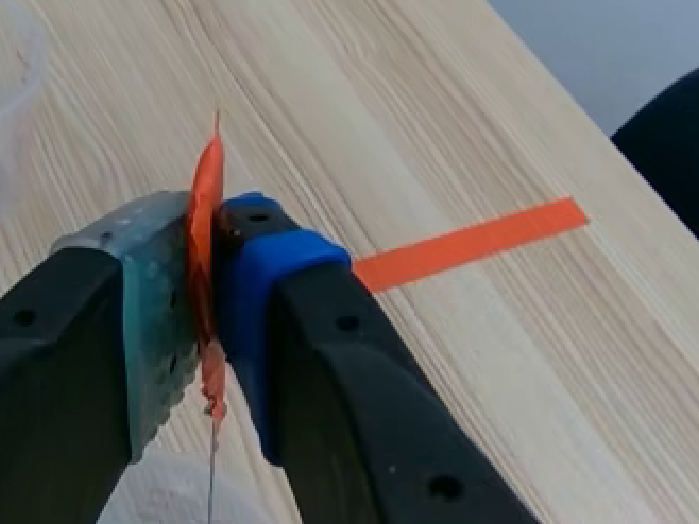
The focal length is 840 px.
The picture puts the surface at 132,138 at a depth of forty-two centimetres.
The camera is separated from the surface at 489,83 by fifty-four centimetres.
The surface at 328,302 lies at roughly ten centimetres from the camera.
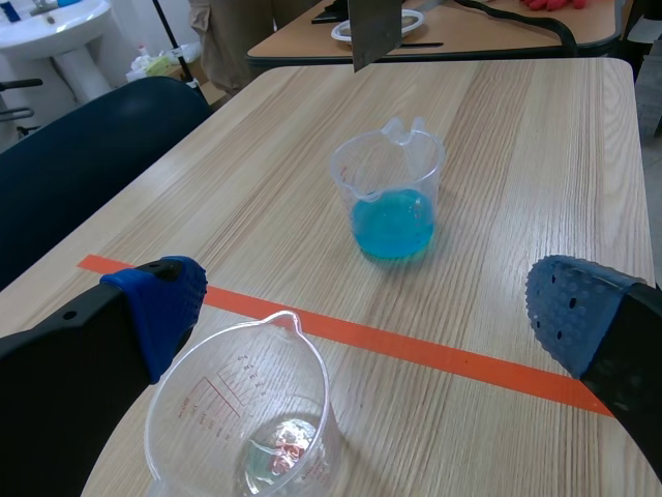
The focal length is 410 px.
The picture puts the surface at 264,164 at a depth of fifty-three centimetres.
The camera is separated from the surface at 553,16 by seventy centimetres.
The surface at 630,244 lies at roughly thirty-three centimetres from the camera.
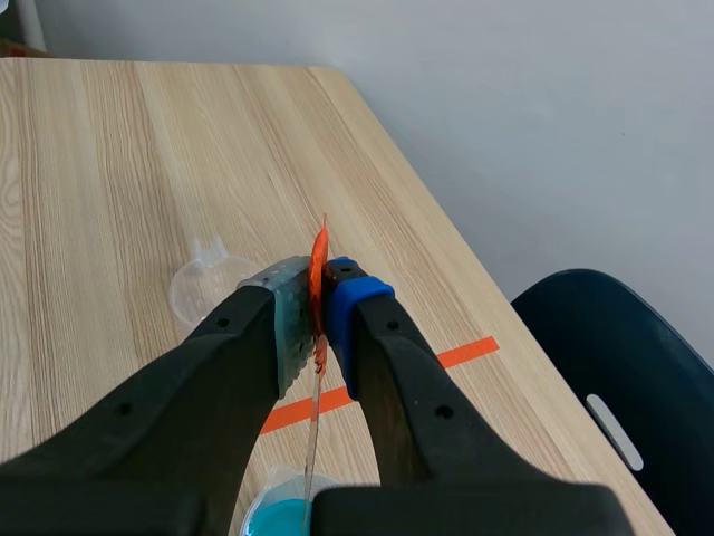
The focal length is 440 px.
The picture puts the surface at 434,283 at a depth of sixty-one centimetres.
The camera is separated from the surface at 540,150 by ninety-four centimetres.
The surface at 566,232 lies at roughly one hundred ten centimetres from the camera.
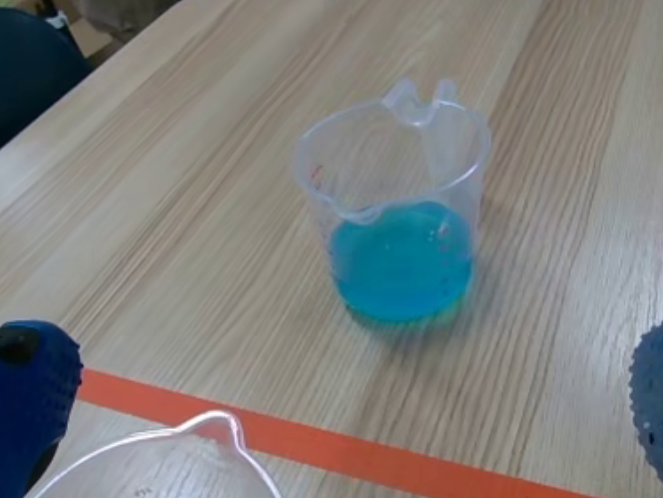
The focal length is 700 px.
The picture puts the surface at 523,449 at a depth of thirty centimetres.
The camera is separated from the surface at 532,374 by thirty-three centimetres.
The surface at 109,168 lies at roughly fifty-four centimetres from the camera.
